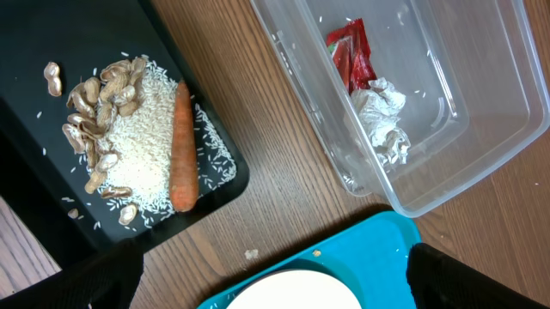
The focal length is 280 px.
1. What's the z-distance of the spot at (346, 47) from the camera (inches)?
about 11.4 inches
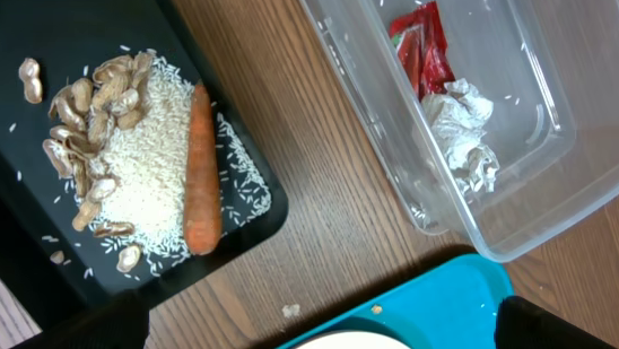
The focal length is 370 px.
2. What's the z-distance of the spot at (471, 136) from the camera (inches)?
about 11.0 inches
